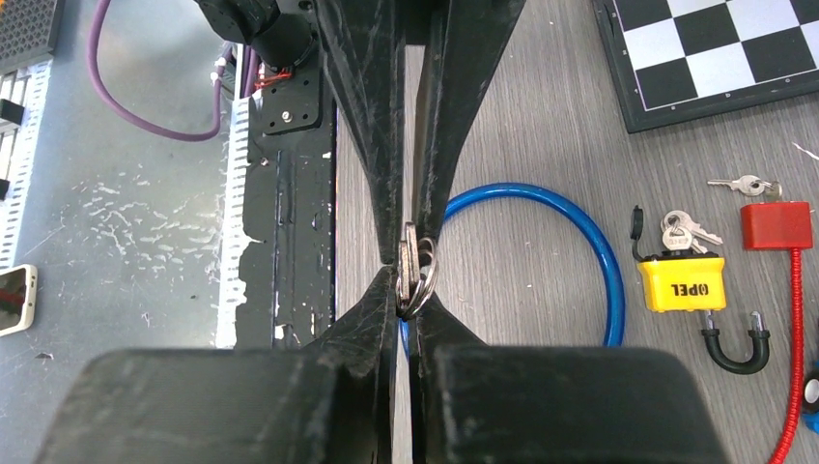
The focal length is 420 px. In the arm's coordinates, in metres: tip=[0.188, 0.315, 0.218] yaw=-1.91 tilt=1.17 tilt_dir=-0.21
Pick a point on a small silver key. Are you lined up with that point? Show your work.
Small silver key: at (678, 239)
Going straight down, the gripper lands at: (482, 319)
Error right in the image ≈ 0.142 m
Error up in the image ≈ 0.051 m
Image right, in the arm's axes = (cos(yaw), sin(yaw)) = (cos(-1.91), sin(-1.91)) = (-0.333, -0.943)
Image up, in the arm's axes = (-sin(yaw), cos(yaw)) = (0.943, -0.333)
Move = error right × image right + error up × image up = 0.142 × (-0.333, -0.943) + 0.051 × (0.943, -0.333) = (0.001, -0.151) m
Target = tip + move = (0.188, 0.315) + (0.001, -0.151) = (0.189, 0.164) m
Distance to move = √(0.001² + (-0.151)²) = 0.151 m
Lined up (within 0.02 m)? 0.151 ≥ 0.02, so no
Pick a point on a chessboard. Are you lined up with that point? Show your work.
Chessboard: at (712, 57)
Going straight down, the gripper lands at: (482, 319)
Error right in the image ≈ 0.182 m
Error up in the image ≈ 0.185 m
Image right, in the arm's axes = (cos(yaw), sin(yaw)) = (cos(-1.91), sin(-1.91)) = (-0.333, -0.943)
Image up, in the arm's axes = (-sin(yaw), cos(yaw)) = (0.943, -0.333)
Move = error right × image right + error up × image up = 0.182 × (-0.333, -0.943) + 0.185 × (0.943, -0.333) = (0.114, -0.233) m
Target = tip + move = (0.188, 0.315) + (0.114, -0.233) = (0.302, 0.082) m
Distance to move = √(0.114² + (-0.233)²) = 0.259 m
Lined up (within 0.02 m)? 0.259 ≥ 0.02, so no
